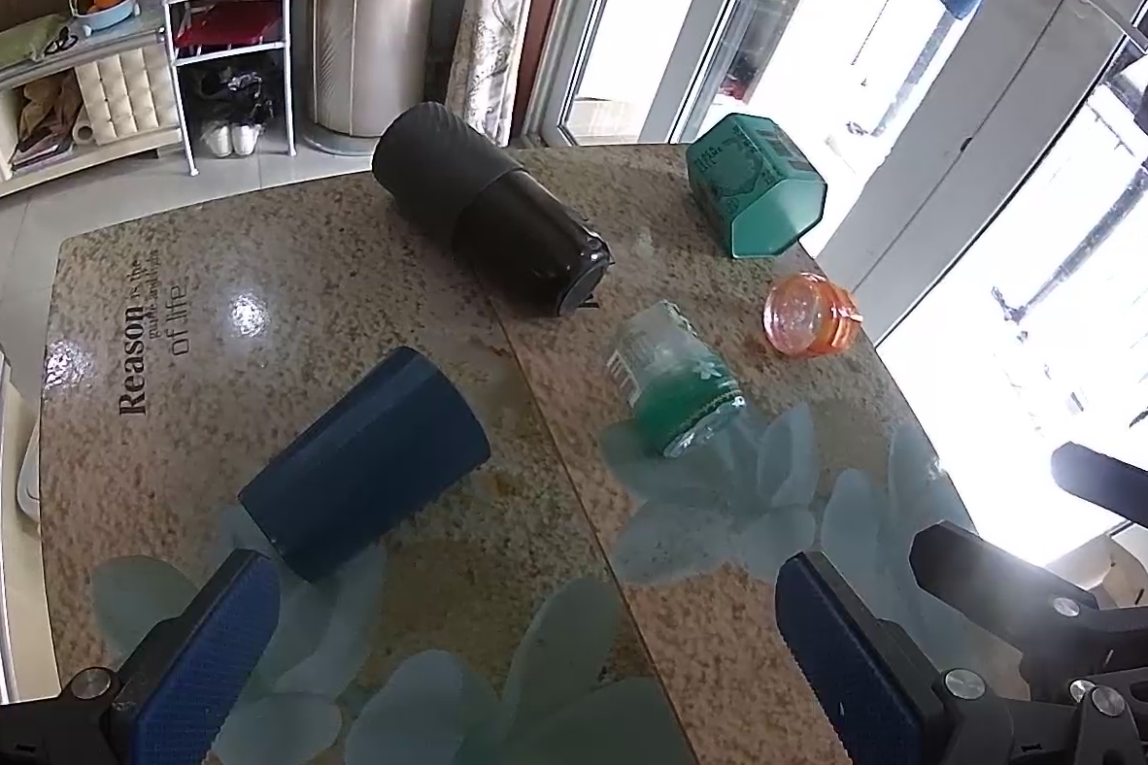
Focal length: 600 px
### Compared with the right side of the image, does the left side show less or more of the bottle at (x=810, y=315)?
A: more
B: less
B

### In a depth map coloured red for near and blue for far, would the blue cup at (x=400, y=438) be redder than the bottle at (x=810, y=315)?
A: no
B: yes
B

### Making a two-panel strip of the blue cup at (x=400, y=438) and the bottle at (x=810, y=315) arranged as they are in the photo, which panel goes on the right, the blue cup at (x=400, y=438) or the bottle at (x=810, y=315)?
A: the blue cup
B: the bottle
B

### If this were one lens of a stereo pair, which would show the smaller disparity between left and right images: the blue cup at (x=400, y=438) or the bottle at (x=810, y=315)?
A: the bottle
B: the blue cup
A

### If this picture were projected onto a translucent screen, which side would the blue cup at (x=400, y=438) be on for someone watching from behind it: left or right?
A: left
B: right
B

